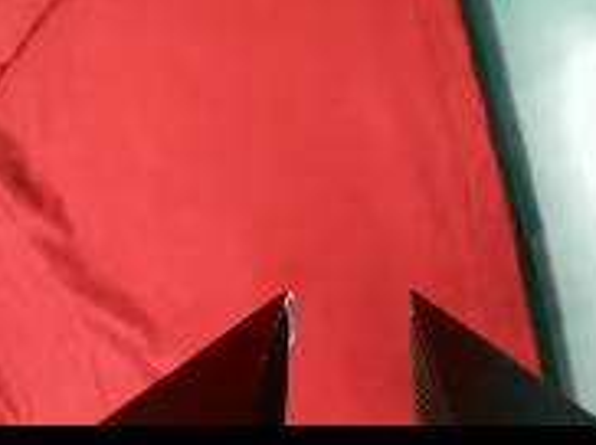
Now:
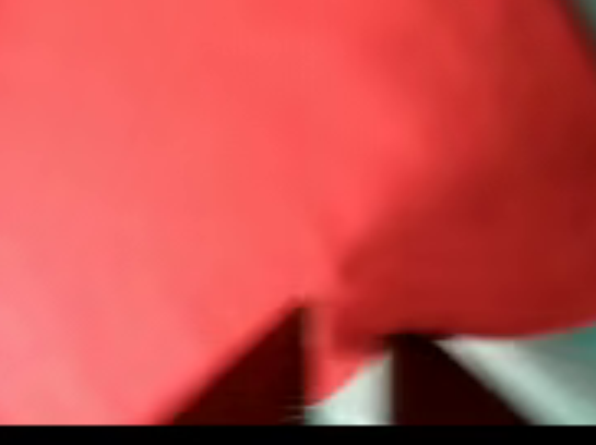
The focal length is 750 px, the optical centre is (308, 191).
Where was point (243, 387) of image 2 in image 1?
on the gripper
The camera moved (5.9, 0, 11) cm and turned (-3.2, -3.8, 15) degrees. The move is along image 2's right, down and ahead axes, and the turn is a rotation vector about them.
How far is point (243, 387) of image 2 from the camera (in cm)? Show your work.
In image 1: it moves with the camera, so can't triangulate
Depth ≈ 11.8 cm
